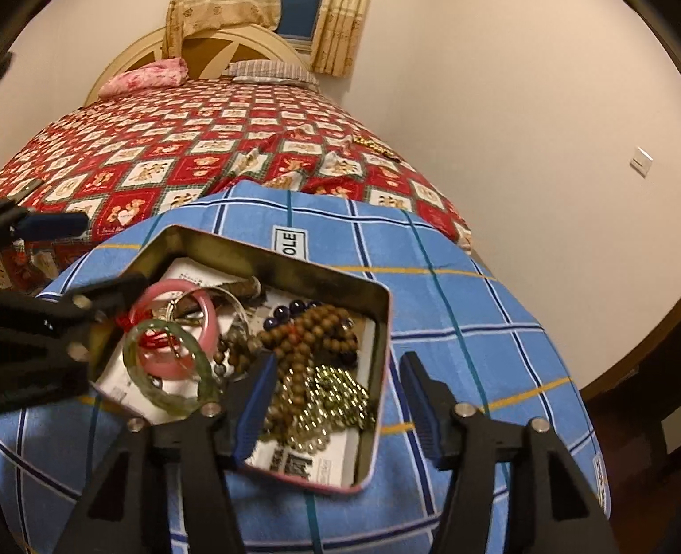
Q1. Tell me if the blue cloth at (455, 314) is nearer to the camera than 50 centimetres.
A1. Yep

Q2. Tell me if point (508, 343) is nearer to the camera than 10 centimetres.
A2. Nope

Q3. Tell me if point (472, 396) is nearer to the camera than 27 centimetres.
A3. Yep

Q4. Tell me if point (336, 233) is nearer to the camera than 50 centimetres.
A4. Yep

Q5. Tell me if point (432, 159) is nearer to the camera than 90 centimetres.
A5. Nope

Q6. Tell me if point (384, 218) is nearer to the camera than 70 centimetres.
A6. Yep

